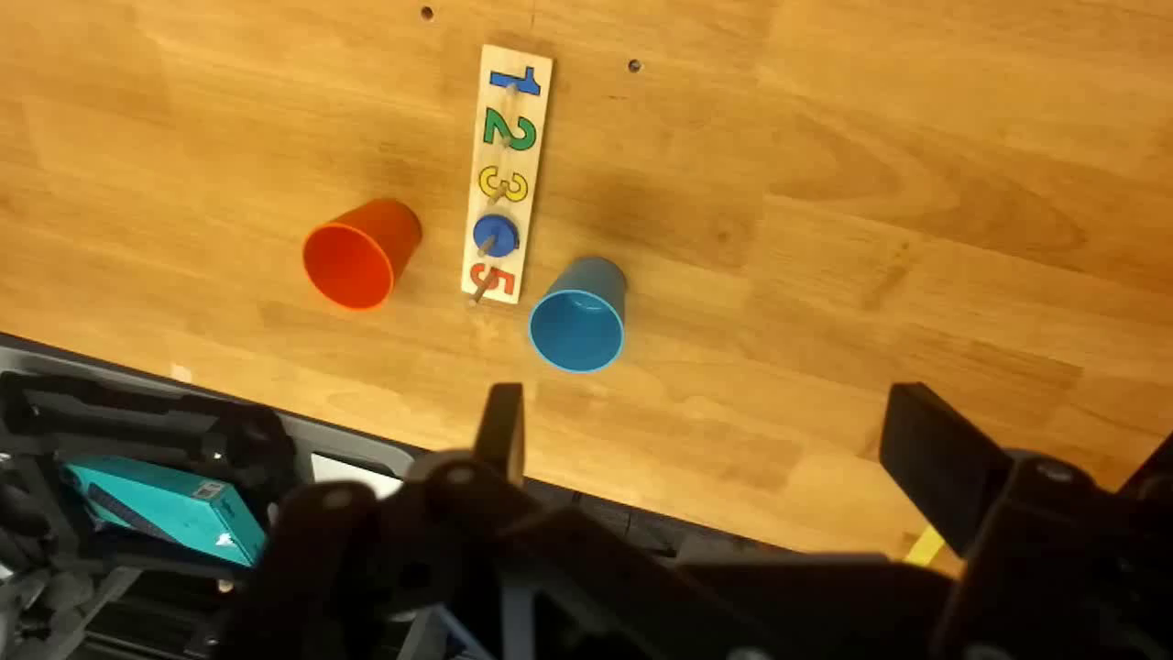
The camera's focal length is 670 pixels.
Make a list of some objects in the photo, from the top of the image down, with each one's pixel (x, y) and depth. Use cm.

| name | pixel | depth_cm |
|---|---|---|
| wooden number peg board | [514, 86] | 50.9 |
| blue ring | [505, 233] | 56.5 |
| orange cup | [356, 258] | 58.4 |
| blue cup | [577, 326] | 59.4 |
| teal box | [197, 512] | 115.3 |

